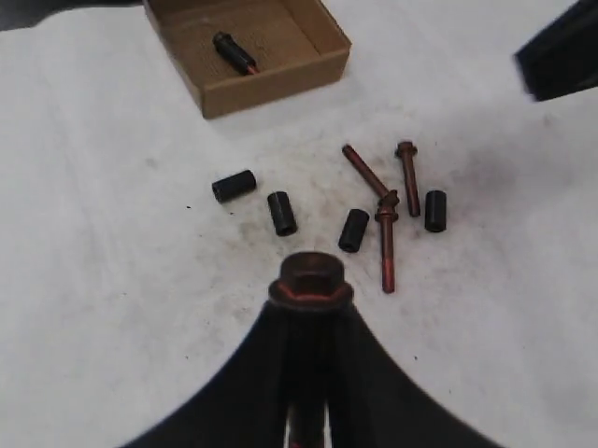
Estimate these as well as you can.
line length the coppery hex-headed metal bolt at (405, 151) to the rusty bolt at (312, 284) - 366 millimetres
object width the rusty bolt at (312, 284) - 17 millimetres
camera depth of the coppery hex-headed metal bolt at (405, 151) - 449 millimetres
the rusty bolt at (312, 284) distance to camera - 104 millimetres
